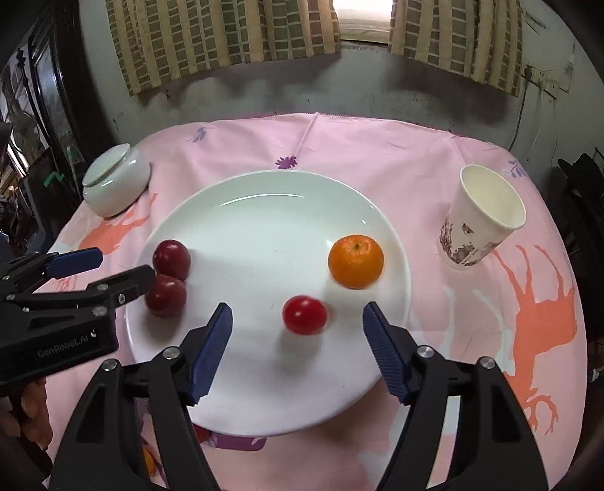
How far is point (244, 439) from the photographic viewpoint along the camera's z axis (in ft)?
0.42

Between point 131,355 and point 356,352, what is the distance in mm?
213

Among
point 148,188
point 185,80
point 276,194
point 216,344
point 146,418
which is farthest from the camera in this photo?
point 185,80

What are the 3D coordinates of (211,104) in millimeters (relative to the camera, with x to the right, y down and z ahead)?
(-375, -605, 804)

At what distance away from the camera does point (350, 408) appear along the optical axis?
0.14 meters

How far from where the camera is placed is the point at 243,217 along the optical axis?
25.0 cm

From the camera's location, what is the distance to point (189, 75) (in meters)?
0.69

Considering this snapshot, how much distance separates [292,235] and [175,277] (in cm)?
12.3

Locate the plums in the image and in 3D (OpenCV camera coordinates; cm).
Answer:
(171, 259), at (-11.8, 1.1, 19.1)

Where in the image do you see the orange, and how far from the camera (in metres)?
(355, 261), 0.171 metres

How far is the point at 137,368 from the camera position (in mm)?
64

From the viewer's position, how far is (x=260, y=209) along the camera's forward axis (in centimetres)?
25.1

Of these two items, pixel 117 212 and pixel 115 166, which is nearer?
pixel 115 166

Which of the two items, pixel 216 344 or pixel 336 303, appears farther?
pixel 336 303

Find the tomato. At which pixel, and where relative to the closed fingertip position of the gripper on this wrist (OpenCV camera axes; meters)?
(304,314), offset (0.002, 0.010, 0.026)

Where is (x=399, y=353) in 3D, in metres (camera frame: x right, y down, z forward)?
(0.037, 0.040, 0.074)

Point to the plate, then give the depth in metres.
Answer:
(264, 212), 0.249 metres

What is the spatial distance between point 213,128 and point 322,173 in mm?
273

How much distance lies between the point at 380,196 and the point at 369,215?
58 millimetres

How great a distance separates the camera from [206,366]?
0.08 meters

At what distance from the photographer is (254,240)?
0.768 ft
